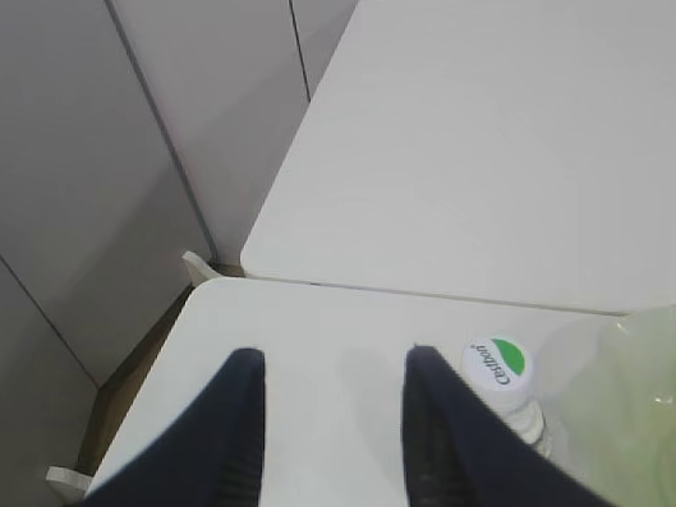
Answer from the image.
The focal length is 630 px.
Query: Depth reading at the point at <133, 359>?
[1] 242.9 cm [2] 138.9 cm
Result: [2]
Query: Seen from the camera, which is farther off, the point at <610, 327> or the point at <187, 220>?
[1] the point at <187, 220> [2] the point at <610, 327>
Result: [1]
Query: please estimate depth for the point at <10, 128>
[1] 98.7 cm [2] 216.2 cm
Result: [1]
